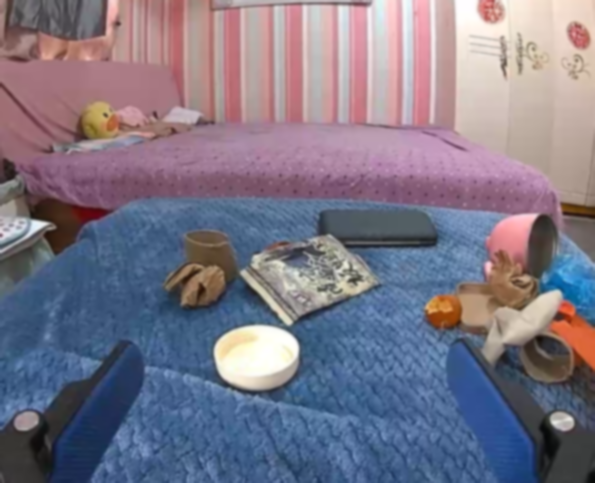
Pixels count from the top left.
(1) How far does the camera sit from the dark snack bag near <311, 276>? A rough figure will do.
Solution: approximately 36 cm
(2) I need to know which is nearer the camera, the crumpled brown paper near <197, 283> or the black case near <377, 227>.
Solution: the crumpled brown paper
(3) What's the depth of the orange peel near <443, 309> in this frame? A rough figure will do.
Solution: approximately 29 cm
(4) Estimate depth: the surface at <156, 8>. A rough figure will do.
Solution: approximately 257 cm
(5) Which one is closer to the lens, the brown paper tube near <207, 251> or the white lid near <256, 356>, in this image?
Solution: the white lid
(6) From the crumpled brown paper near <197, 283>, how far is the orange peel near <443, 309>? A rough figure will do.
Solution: approximately 21 cm
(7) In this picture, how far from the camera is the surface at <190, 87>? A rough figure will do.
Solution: approximately 296 cm
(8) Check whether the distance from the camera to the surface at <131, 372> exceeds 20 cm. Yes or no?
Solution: no
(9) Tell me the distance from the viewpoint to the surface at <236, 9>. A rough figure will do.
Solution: approximately 265 cm
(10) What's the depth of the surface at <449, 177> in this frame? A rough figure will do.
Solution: approximately 104 cm
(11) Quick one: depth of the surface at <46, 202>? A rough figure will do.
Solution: approximately 126 cm
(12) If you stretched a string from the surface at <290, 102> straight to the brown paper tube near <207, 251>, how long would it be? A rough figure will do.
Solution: approximately 282 cm
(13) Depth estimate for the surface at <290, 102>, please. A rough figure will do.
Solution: approximately 292 cm
